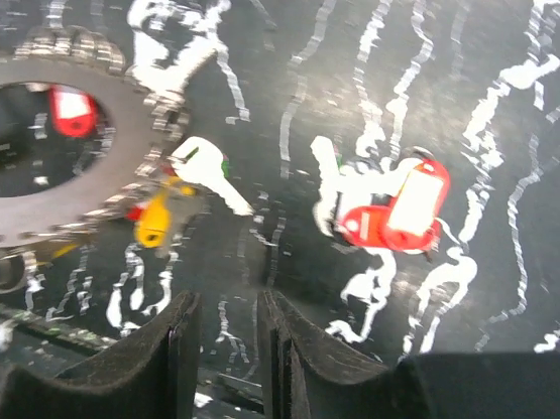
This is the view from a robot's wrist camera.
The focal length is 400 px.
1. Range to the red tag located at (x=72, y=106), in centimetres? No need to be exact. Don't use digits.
twenty-two centimetres
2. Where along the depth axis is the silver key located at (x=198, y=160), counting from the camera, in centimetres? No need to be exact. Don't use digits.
twenty-three centimetres
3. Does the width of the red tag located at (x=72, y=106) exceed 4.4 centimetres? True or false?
false
